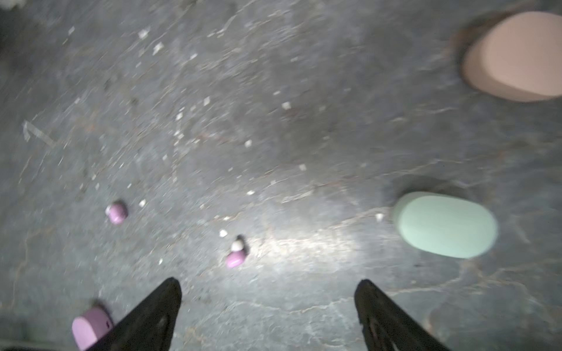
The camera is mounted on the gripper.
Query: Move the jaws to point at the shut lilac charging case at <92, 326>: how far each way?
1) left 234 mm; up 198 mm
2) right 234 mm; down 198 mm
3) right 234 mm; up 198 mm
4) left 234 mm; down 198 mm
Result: 4
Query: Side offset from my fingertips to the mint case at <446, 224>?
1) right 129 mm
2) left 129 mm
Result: 1
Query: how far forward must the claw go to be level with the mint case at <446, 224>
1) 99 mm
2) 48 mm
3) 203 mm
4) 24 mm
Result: 2
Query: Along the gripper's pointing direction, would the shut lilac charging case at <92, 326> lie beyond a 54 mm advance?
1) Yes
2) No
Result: 1
